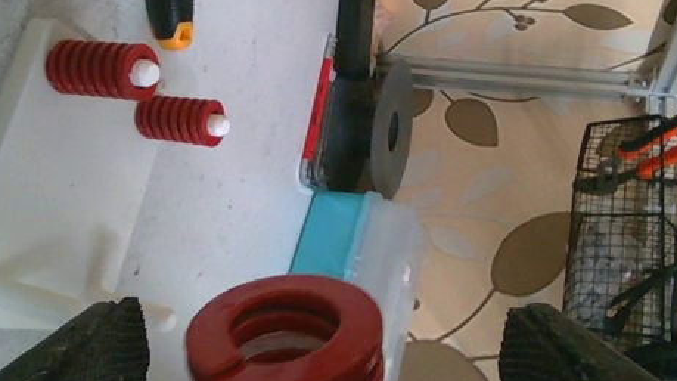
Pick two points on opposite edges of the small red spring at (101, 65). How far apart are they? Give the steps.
Physical size ≈ 2.7 cm
Opposite edges: (100, 97), (103, 44)
Size in the image = √((103 − 100)² + (97 − 44)²) = 53 px
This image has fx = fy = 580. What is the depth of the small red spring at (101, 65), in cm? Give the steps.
Depth = focal length × physical size ÷ size in the image = 580 × 2.7 ÷ 53 = 29.5 cm
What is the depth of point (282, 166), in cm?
62.8
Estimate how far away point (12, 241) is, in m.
0.298
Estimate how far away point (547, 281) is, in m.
0.735
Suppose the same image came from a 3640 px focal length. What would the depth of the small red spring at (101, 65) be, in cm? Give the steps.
Depth = focal length × physical size ÷ size in the image = 3640 × 2.7 ÷ 53 = 185.4 cm
